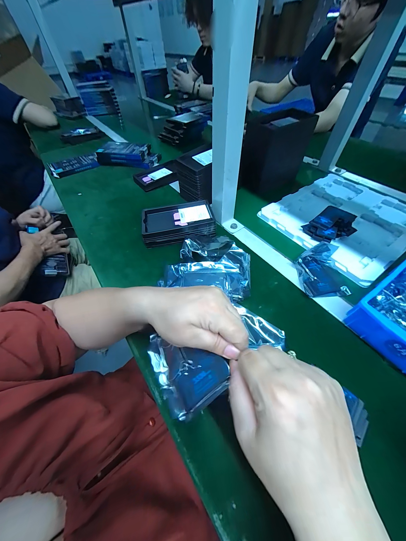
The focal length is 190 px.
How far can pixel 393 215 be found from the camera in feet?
1.520

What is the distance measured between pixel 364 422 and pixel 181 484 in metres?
0.239

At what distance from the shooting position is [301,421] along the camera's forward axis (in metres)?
0.108

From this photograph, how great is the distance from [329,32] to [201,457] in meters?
1.560

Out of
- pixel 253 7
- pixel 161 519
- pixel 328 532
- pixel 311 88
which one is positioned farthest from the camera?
pixel 311 88

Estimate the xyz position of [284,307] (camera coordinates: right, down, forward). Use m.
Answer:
(0.145, 0.065, 0.329)

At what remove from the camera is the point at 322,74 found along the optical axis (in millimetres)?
944

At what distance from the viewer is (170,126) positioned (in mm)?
786

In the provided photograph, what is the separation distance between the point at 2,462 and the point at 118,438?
10.4cm

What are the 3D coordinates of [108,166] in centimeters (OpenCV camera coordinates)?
(-35.0, -38.3, 68.6)

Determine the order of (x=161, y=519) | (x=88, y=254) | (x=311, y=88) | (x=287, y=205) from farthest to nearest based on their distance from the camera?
1. (x=311, y=88)
2. (x=287, y=205)
3. (x=88, y=254)
4. (x=161, y=519)

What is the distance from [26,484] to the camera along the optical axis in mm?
150

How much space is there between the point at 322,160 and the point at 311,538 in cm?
81.5

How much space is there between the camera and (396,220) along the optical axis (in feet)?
1.475

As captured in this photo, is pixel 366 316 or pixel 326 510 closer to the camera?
pixel 326 510

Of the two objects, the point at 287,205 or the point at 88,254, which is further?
the point at 287,205

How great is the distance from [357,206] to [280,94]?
3.365 ft

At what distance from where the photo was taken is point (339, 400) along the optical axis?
127 millimetres

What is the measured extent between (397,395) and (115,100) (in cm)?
171.5

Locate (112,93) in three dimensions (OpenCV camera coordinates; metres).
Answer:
(-0.545, -1.069, 1.127)

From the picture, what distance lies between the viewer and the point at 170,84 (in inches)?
55.38

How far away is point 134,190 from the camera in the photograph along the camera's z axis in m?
0.576

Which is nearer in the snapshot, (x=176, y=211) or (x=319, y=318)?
(x=319, y=318)
